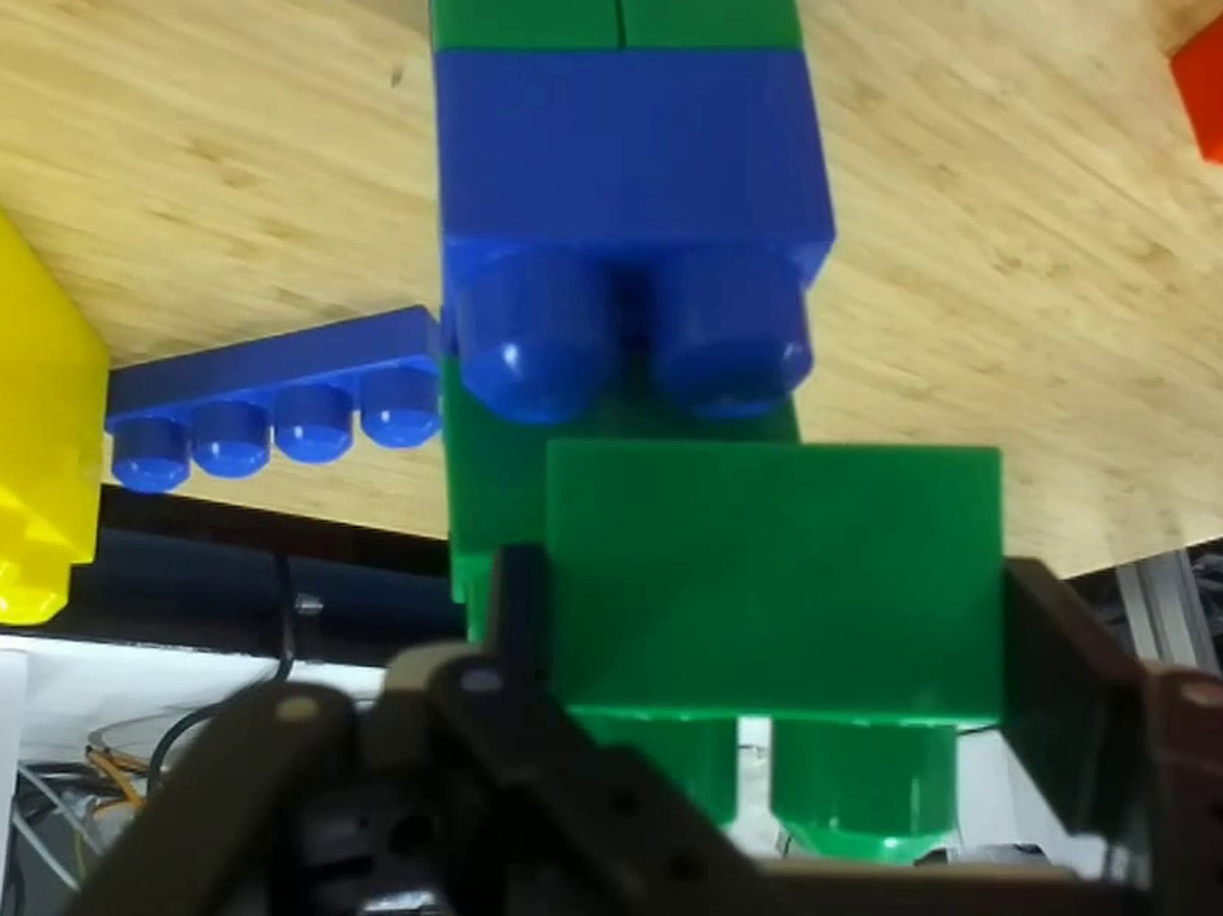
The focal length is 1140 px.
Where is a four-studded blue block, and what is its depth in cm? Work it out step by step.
Position in the image: (201, 407)
Edge pixels: (264, 340), (285, 454)
Size in the image = √((285 − 264)² + (454 − 340)²) = 116 px
Physical size ≈ 3.9 cm
Distance from the camera = focal length × physical size / size in the image = 1140 × 3.9 / 116 = 38.3 cm
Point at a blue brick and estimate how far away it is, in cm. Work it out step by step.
Position in the image: (637, 215)
Edge pixels: (443, 239), (832, 224)
Size in the image = √((832 − 443)² + (239 − 224)²) = 389 px
Physical size ≈ 6.3 cm
Distance from the camera = focal length × physical size / size in the image = 1140 × 6.3 / 389 = 18.5 cm
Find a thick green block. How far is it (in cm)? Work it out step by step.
Position in the image: (776, 570)
Edge pixels: (550, 574), (1000, 587)
Size in the image = √((1000 − 550)² + (587 − 574)²) = 450 px
Physical size ≈ 6.0 cm
Distance from the camera = focal length × physical size / size in the image = 1140 × 6.0 / 450 = 15.2 cm
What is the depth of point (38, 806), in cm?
99.7
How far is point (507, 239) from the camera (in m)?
0.181
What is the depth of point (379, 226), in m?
0.331
